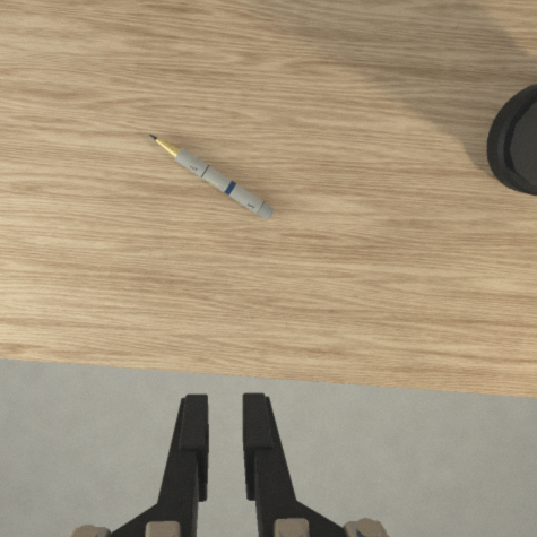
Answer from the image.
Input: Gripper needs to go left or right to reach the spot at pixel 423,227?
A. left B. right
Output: B. right
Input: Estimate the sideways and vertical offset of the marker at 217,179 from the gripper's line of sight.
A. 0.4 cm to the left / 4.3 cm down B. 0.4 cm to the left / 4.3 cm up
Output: B. 0.4 cm to the left / 4.3 cm up
